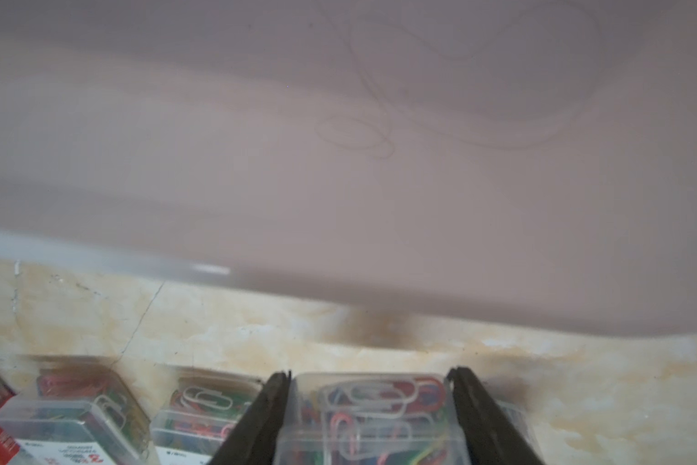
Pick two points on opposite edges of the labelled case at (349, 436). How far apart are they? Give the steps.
Actual span ≈ 4.5 cm
Endpoints: (278, 436), (464, 436)
Apparent span = 464 - 278 = 186 px
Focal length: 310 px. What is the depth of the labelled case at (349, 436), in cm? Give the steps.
Depth = focal length × actual span / apparent span = 310 × 4.5 / 186 = 7.5 cm
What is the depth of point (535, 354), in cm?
15.5
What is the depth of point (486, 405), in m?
0.077
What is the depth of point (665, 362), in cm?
15.5
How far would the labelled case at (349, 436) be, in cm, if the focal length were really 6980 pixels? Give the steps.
Depth = focal length × actual span / apparent span = 6980 × 4.5 / 186 = 168.9 cm
